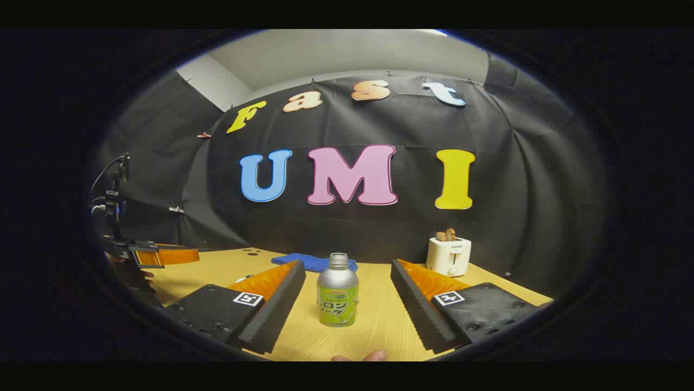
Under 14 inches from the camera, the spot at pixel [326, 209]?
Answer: nope
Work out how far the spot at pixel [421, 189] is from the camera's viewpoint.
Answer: 27.6 inches
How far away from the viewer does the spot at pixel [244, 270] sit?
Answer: 22.9 inches
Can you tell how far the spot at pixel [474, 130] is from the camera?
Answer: 24.5 inches
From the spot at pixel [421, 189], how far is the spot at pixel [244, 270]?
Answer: 31.9 inches
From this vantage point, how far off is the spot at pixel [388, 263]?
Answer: 29.2 inches
